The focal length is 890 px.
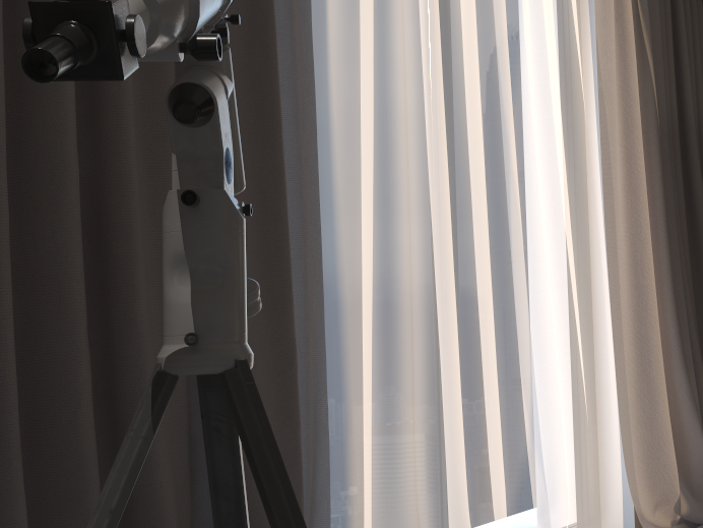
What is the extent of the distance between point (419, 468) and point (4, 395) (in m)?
1.19

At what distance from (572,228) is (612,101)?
0.52 m

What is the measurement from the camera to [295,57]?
1.96 meters

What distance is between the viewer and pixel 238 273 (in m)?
1.02

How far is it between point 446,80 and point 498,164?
30cm

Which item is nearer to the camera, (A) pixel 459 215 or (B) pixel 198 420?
(B) pixel 198 420

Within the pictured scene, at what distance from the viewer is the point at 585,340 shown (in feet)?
9.90

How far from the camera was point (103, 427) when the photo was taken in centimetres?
158

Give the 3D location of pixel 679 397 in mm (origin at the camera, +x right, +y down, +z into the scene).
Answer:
(1200, 491, 3152)

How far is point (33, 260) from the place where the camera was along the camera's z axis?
59.4 inches

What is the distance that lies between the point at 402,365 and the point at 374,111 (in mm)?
651

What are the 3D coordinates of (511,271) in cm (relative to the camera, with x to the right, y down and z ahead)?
(47, 2, 261)

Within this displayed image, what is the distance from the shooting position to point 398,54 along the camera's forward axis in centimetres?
231

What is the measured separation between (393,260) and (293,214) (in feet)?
1.42

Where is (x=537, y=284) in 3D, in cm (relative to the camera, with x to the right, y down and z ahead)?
(58, 6, 275)

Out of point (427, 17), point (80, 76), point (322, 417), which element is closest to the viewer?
point (80, 76)

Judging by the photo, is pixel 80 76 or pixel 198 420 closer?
pixel 80 76

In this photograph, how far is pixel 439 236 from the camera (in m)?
2.35

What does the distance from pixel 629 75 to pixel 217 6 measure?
262 centimetres

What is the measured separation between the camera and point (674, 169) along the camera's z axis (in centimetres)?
343

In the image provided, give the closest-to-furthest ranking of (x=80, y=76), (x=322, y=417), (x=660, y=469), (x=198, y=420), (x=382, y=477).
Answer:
(x=80, y=76) → (x=198, y=420) → (x=322, y=417) → (x=382, y=477) → (x=660, y=469)

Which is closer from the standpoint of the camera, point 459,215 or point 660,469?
point 459,215

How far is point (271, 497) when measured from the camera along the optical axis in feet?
3.09
